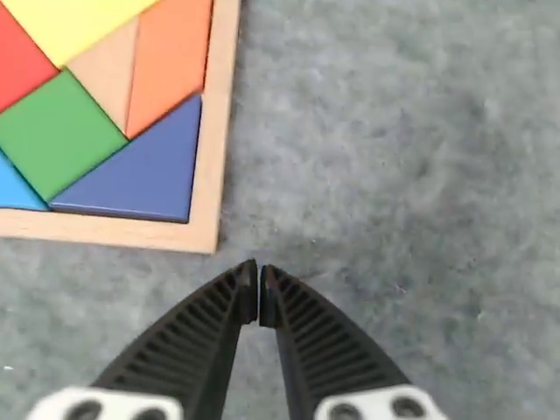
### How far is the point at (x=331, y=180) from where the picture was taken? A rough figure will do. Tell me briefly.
Approximately 156 mm.

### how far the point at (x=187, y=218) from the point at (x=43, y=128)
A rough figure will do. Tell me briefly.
That's roughly 59 mm.

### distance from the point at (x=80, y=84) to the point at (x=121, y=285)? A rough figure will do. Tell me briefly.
It's about 74 mm.

